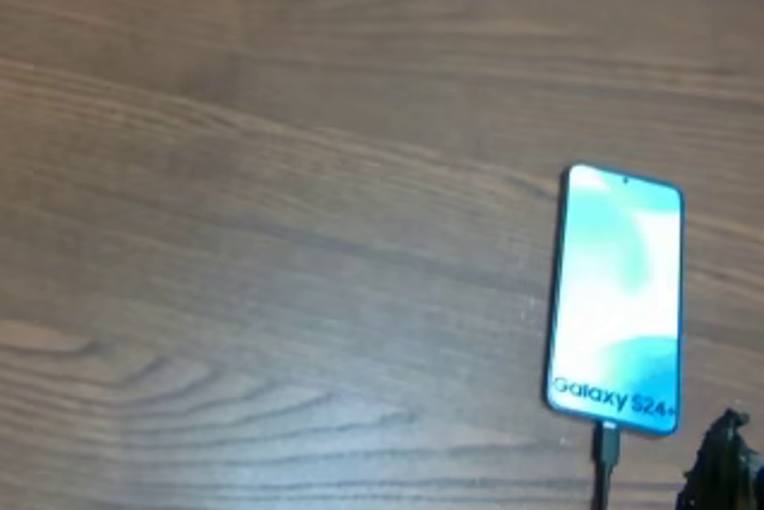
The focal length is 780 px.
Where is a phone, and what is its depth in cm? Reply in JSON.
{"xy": [613, 347], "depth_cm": 44.8}
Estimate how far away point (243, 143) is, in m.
0.484
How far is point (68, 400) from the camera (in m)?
0.415
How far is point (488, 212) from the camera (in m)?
0.481
